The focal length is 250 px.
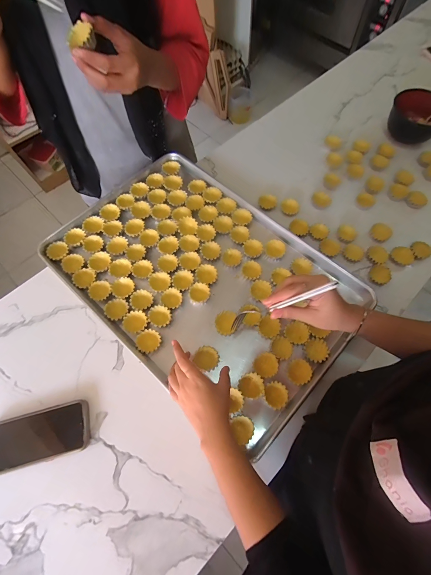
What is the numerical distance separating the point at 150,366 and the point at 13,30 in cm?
60.8

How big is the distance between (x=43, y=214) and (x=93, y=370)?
1.55 m

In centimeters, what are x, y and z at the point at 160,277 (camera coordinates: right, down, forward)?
(-11.1, -1.6, 52.9)

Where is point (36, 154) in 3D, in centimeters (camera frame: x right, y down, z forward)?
(-102.2, -75.1, 159.4)

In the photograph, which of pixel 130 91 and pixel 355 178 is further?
pixel 355 178

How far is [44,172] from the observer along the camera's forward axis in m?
1.67

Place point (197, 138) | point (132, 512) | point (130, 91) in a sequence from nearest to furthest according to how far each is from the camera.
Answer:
point (132, 512), point (130, 91), point (197, 138)

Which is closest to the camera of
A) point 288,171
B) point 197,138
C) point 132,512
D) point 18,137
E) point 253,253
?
point 132,512

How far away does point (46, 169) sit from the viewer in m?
1.67

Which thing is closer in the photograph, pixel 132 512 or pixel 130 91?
pixel 132 512

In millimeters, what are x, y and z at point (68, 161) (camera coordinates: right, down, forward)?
(-360, -309, 680)

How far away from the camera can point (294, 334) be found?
462 millimetres

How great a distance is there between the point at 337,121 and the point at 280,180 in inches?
8.21

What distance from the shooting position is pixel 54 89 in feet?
1.79

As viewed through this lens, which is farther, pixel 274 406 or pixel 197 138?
pixel 197 138

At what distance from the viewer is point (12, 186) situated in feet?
5.73

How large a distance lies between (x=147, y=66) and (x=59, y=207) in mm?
1432

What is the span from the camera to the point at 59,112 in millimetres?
581

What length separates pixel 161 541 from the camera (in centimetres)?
35.8

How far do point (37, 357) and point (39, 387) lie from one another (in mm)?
57

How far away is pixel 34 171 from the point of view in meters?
1.66

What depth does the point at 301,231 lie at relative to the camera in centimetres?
56.0

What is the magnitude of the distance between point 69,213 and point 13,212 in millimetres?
354
